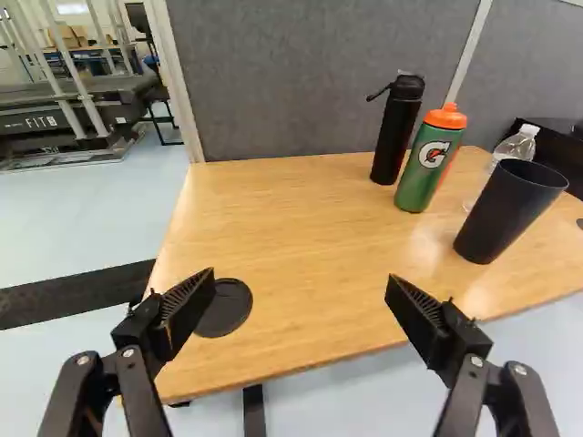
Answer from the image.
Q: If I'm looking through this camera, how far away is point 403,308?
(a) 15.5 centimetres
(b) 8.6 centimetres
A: (a) 15.5 centimetres
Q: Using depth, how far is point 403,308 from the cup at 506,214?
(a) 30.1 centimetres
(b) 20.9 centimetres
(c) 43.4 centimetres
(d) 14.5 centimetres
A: (a) 30.1 centimetres
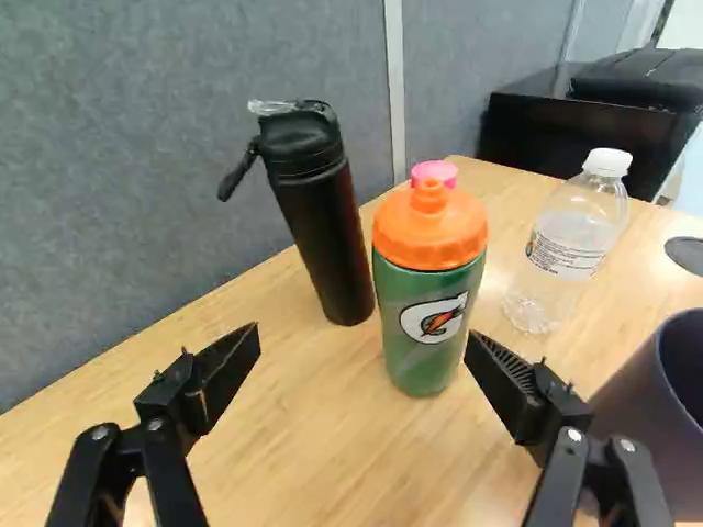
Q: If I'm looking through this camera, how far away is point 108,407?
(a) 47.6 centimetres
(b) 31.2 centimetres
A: (b) 31.2 centimetres
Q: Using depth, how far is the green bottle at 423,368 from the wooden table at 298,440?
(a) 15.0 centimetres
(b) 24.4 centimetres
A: (a) 15.0 centimetres
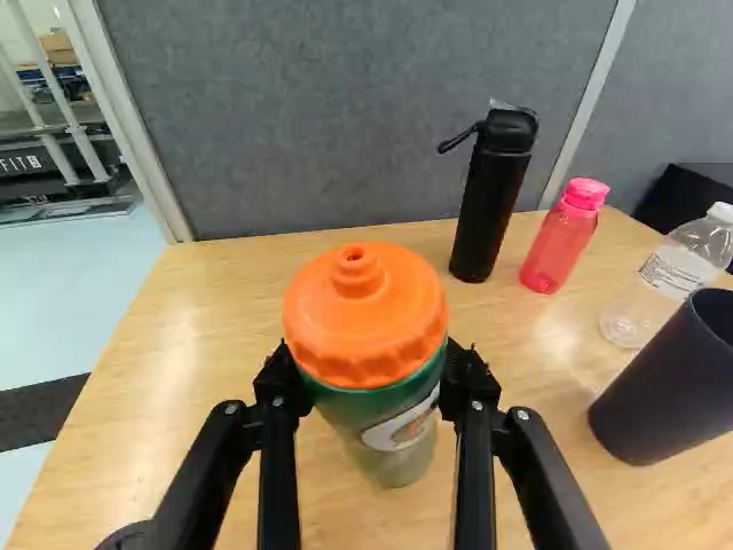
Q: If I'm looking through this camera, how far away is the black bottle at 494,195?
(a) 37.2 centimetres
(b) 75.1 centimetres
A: (a) 37.2 centimetres
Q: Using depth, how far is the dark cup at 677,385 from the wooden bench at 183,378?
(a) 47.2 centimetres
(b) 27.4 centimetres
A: (a) 47.2 centimetres
